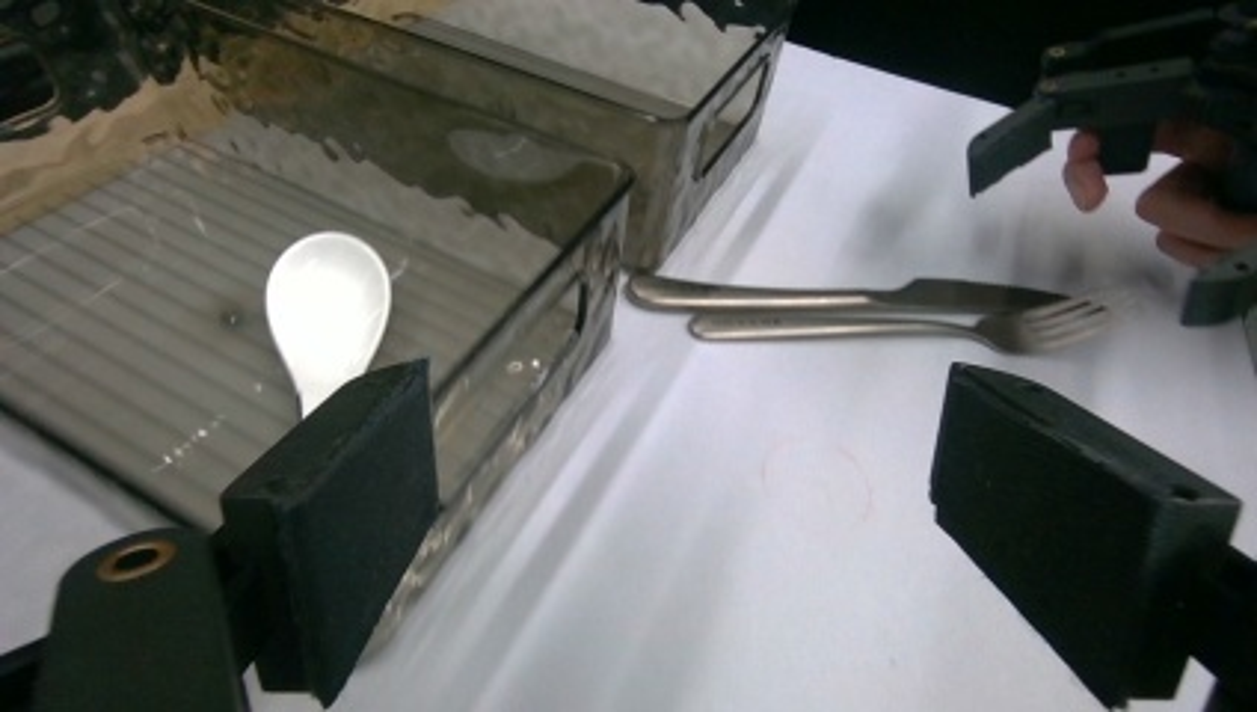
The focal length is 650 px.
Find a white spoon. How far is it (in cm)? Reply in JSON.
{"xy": [327, 312], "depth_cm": 23.6}
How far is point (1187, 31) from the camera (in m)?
0.240
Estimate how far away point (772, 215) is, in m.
0.326
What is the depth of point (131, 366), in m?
0.228
